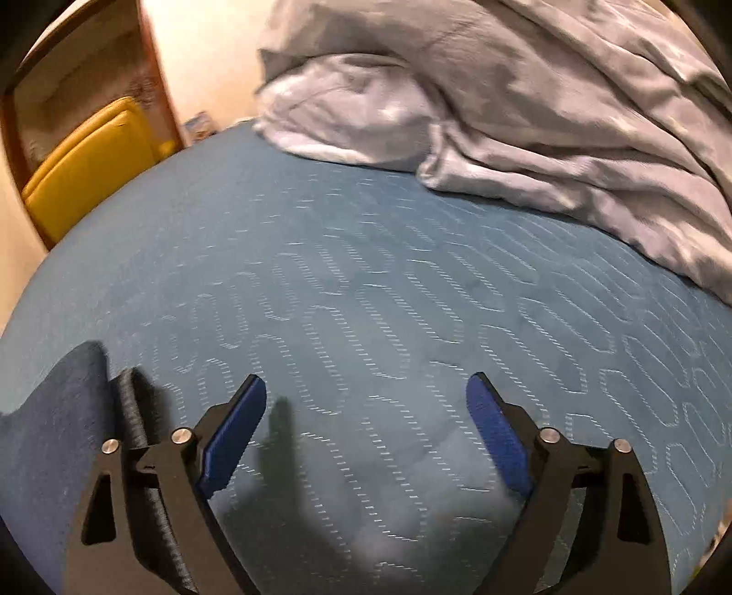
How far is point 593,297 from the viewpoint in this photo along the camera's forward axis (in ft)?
0.475

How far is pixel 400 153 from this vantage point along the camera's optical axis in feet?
0.861

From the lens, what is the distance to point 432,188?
246mm

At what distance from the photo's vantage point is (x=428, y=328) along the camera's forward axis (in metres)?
0.151

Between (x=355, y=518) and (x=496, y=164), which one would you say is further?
(x=496, y=164)

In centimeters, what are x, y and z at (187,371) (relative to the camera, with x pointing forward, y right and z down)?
(15.1, -11.7, 4.4)

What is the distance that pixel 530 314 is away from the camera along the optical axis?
0.146 metres

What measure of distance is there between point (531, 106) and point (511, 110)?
0.061 feet

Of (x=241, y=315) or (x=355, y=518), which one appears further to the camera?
(x=241, y=315)

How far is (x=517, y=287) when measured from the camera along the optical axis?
0.161m

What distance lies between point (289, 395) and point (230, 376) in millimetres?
42

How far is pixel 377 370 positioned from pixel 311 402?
1.44 inches

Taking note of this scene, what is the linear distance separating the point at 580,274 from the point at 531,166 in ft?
0.330

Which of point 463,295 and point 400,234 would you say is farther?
point 400,234

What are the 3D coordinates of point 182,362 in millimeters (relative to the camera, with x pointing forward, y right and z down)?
(157, -124, 40)

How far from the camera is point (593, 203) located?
0.172 m

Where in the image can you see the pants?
(60, 439)

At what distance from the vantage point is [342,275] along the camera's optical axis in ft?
0.625

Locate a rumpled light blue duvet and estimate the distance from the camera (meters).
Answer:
(549, 114), 0.153 meters
